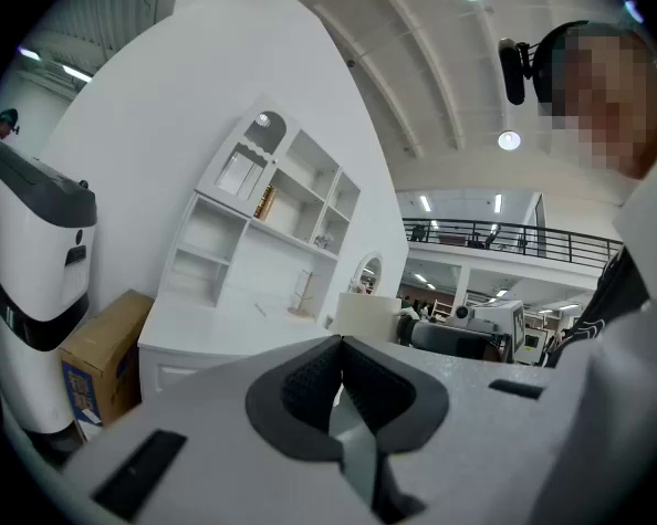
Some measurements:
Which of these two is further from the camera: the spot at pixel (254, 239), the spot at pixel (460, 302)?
The spot at pixel (460, 302)
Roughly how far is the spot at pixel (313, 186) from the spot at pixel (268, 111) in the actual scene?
25.0in
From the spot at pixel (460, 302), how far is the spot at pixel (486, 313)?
172.2in
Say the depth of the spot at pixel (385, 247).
86.0in
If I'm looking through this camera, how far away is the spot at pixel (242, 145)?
26.2in
